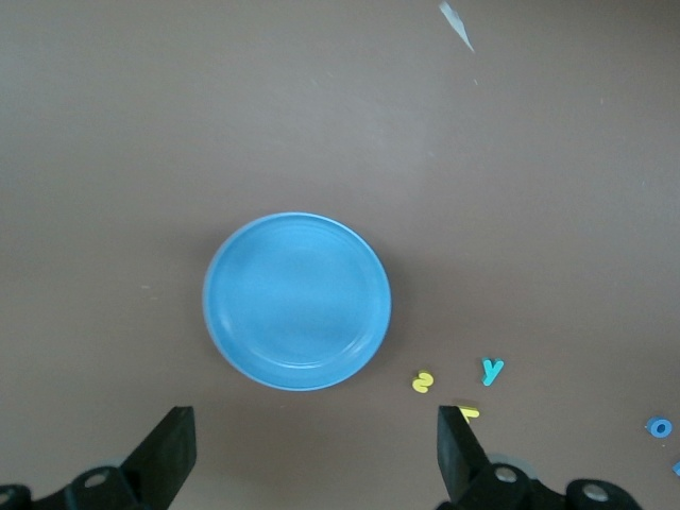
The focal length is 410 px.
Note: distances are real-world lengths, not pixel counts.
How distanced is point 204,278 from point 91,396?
0.200 metres

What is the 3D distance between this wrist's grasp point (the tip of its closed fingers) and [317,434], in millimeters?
359

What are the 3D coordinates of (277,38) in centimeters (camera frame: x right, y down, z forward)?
(-6.6, -22.2, 41.1)

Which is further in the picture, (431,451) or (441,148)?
(431,451)

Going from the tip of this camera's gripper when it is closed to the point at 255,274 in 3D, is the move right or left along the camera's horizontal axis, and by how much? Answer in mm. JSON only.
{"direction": "left", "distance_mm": 85}

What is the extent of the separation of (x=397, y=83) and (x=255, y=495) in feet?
1.663

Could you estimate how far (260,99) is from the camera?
16.58 inches

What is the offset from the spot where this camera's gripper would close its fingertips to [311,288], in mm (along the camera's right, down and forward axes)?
(-24, -31, 290)

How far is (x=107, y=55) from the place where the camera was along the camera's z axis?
411mm

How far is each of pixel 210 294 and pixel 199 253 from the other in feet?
0.163

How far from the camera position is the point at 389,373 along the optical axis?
479mm

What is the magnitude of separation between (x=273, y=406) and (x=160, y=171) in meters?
0.293

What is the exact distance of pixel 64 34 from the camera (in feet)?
1.335

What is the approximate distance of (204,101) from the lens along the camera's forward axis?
421 millimetres

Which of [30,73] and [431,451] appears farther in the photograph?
[431,451]

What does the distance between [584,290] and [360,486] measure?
354mm

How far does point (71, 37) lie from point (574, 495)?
0.529 metres

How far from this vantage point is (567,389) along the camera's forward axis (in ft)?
1.596

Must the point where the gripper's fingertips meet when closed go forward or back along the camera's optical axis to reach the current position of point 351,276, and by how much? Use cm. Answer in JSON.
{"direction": "forward", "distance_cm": 28.7}

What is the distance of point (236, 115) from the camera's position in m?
0.424

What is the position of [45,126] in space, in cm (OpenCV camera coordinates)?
(-30.9, -13.8, 42.3)

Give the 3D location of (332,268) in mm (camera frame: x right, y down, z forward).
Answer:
(-12, 9, 450)

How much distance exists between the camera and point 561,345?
1.562 ft

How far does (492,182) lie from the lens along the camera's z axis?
44.1 cm
